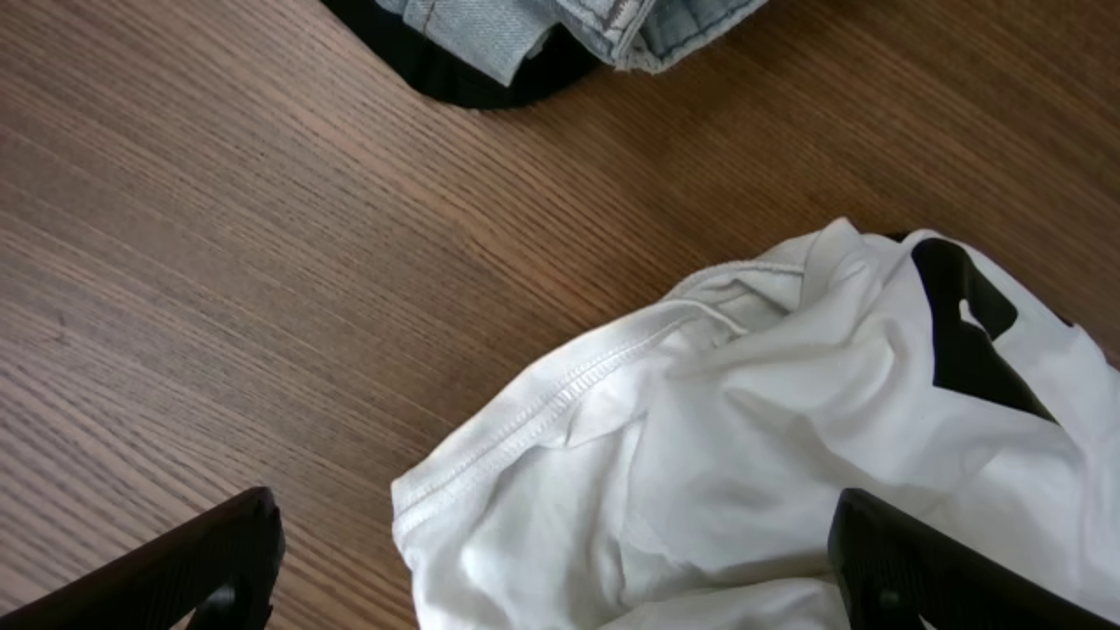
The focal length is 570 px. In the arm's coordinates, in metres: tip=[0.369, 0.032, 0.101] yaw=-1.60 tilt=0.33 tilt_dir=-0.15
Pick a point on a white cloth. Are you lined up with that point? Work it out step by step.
White cloth: pixel (753, 436)
Where the gripper would land: (545, 376)
Error right in the image ≈ 0.069 m
Error up in the image ≈ -0.017 m
Image right, in the arm's axes = (cos(yaw), sin(yaw)) = (cos(-1.60), sin(-1.60)) = (-0.029, -1.000)
Image up, in the arm's axes = (-sin(yaw), cos(yaw)) = (1.000, -0.029)
Move = error right · image right + error up · image up = 0.069 · (-0.029, -1.000) + (-0.017) · (1.000, -0.029) = (-0.019, -0.069) m
New position = tip + move = (0.369, 0.032) + (-0.019, -0.069) = (0.350, -0.037) m
Length of the move = √((-0.019)² + (-0.069)²) = 0.072 m
Lined up (within 0.02 m)? 0.072 ≥ 0.02, so no
